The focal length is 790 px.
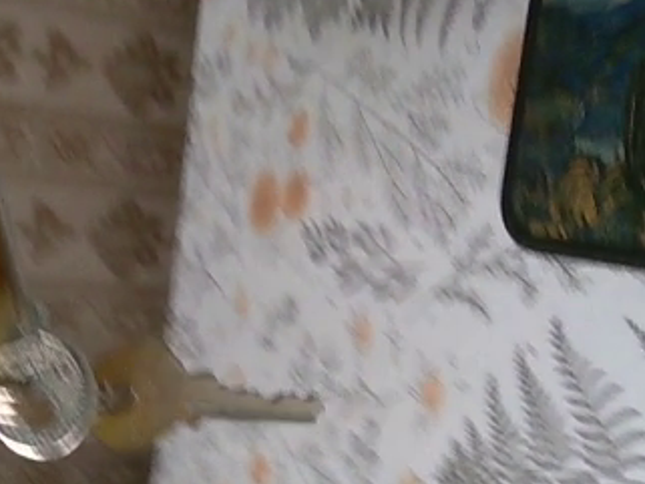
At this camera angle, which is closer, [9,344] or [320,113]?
[9,344]

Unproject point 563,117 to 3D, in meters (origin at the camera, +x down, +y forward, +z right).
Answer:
(-0.026, 0.174, 0.050)

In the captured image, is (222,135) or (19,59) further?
(19,59)

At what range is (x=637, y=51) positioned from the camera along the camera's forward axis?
16.1 centimetres

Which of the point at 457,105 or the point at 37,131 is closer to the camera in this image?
the point at 457,105

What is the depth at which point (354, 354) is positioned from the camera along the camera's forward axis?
389 millimetres

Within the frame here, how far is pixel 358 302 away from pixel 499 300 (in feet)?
0.31

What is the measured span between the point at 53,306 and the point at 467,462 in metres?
0.44

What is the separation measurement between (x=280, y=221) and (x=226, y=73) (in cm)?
14.7

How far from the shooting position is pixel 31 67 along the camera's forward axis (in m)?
0.63

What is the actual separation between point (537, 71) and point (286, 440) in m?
0.30

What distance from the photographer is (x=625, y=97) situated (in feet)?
0.53

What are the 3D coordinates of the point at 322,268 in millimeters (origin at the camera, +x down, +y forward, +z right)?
(14, 421, -1)

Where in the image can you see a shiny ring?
(37, 392)

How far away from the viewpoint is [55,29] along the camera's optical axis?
0.64 metres

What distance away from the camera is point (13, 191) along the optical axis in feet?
2.04

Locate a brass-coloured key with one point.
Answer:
(199,404)

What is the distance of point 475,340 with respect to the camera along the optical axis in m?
0.32

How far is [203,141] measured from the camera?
587mm
